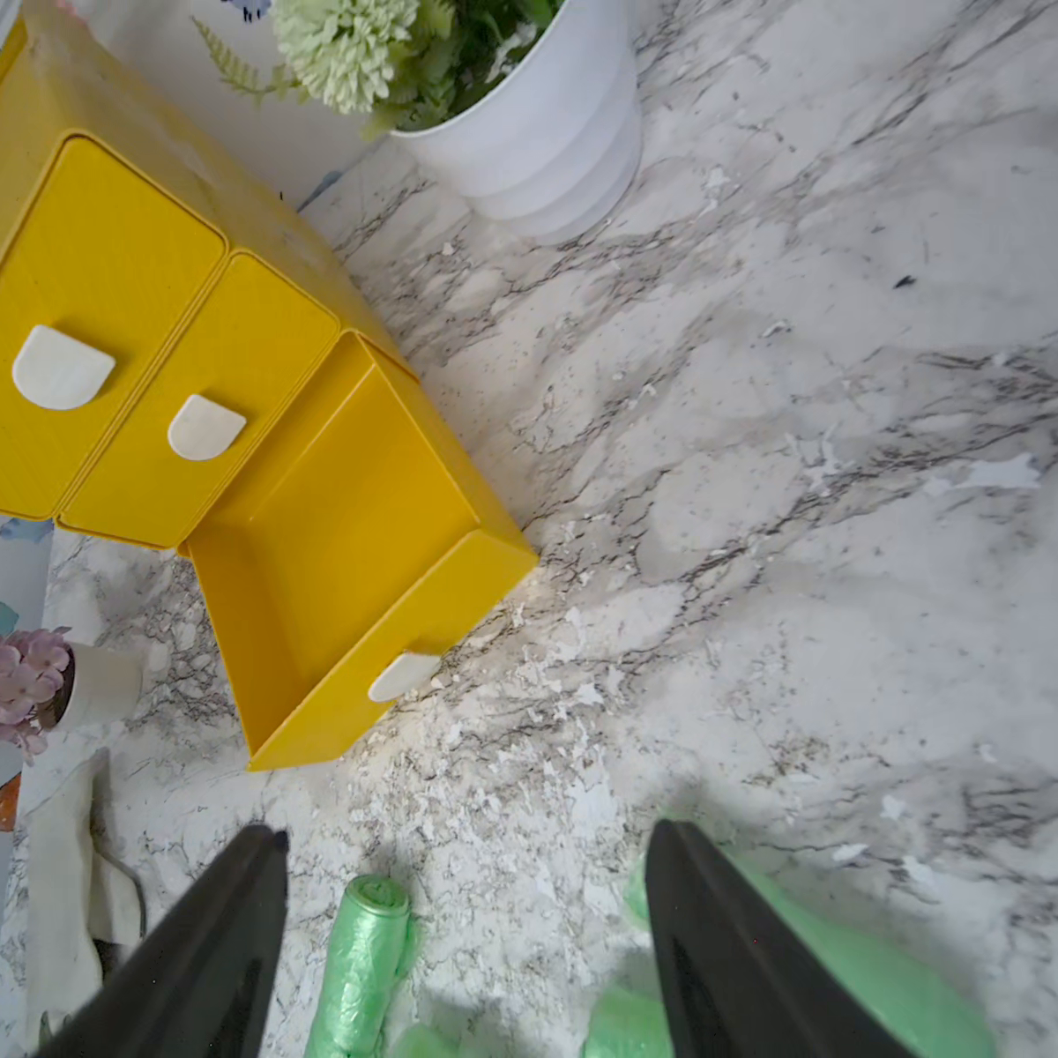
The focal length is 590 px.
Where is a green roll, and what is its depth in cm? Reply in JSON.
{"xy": [372, 920], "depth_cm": 29.9}
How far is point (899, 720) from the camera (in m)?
0.22
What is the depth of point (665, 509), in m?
0.29
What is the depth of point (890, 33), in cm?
28.0
